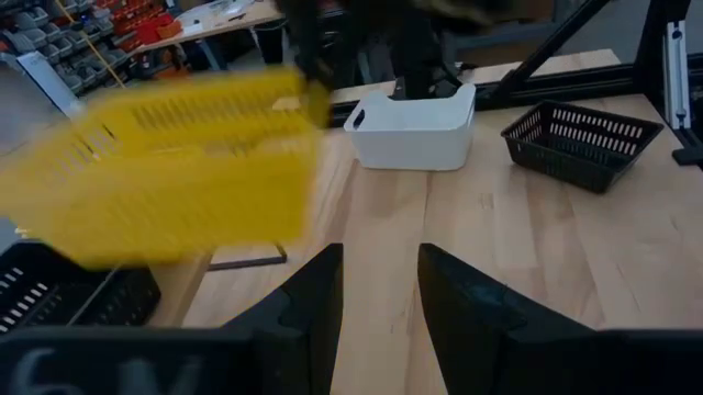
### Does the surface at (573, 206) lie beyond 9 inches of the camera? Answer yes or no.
yes

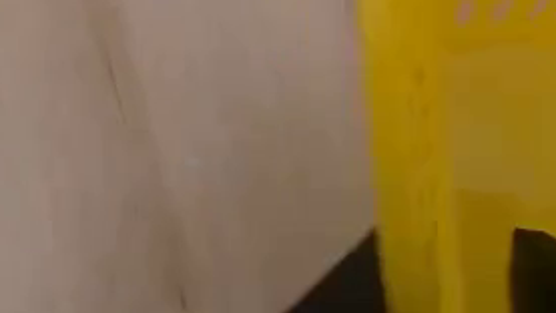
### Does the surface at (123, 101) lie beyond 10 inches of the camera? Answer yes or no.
no

